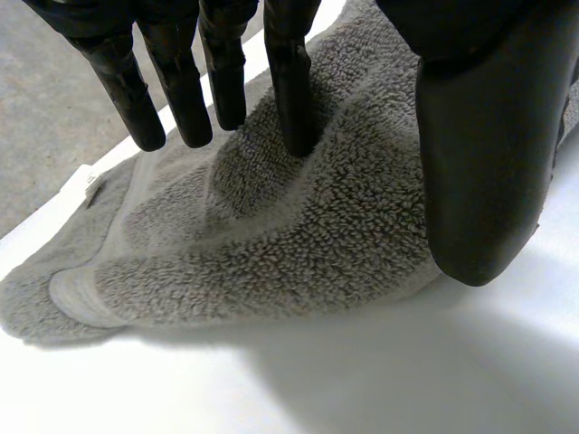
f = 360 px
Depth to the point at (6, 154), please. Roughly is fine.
~21 inches
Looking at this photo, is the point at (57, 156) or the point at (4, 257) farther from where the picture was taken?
the point at (57, 156)
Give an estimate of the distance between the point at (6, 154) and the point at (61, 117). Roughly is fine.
~4 inches
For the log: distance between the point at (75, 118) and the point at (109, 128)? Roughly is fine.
~2 inches
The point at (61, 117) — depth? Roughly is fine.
~22 inches
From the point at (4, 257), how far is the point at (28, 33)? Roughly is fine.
~13 inches
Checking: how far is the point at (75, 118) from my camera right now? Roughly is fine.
~23 inches
